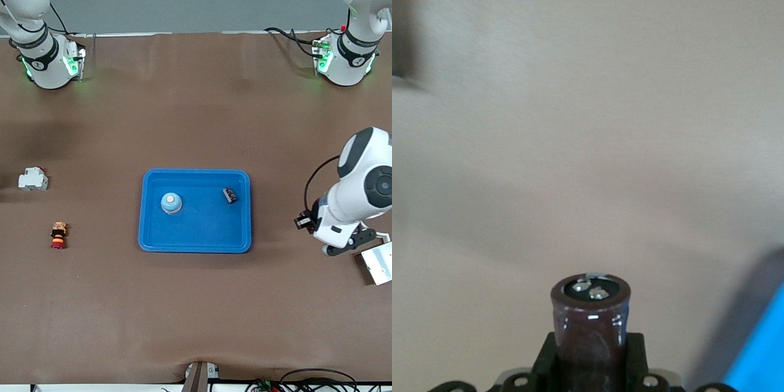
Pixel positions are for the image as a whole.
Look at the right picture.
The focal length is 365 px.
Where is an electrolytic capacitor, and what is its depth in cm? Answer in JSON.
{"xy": [588, 314], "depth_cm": 12.5}
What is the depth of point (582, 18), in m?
0.25
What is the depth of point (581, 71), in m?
0.26
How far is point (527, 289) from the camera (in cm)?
30.4
